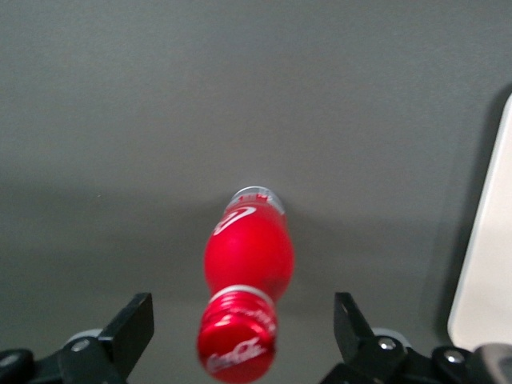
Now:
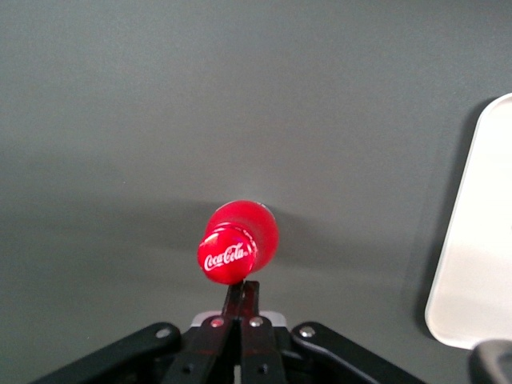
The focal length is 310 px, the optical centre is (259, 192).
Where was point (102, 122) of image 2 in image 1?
[69, 128]
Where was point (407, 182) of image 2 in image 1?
[425, 180]
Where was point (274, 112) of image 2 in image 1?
[270, 107]
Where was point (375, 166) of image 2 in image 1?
[388, 163]
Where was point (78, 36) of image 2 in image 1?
[31, 26]
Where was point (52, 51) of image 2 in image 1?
[1, 46]
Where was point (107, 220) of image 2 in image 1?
[84, 240]
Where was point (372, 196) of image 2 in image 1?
[386, 198]
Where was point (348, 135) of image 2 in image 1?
[356, 130]
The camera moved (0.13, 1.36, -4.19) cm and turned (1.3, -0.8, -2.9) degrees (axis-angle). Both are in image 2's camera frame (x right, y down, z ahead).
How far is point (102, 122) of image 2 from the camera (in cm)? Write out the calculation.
In image 1: (69, 128)
Lens distortion: small
Corrected for the turn = (69, 128) rotated by (-1.3, 0.8, 2.9) degrees = (79, 127)
Parallax in x = 79 − 102 = -23 px
Pixels from centre = 79 − 259 = -180 px
Depth = (focal length × move right − pixels from centre × move ahead) ÷ parallax = (310 × 0.13 − (-180) × (-4.19)) ÷ (-23) = (40.3 − 754.2) ÷ (-23) = -713.9 ÷ (-23) = 31.0 cm
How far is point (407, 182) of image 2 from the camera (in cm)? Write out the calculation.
In image 1: (425, 180)
Lens distortion: small
Corrected for the turn = (425, 180) rotated by (-1.3, 0.8, 2.9) degrees = (431, 196)
Parallax in x = 431 − 407 = 24 px
Pixels from centre = 431 − 259 = 172 px
Depth = (focal length × move right − pixels from centre × move ahead) ÷ parallax = (310 × 0.13 − 172 × (-4.19)) ÷ 24 = (40.3 − (-720.68)) ÷ 24 = 760.98 ÷ 24 = 31.7 cm
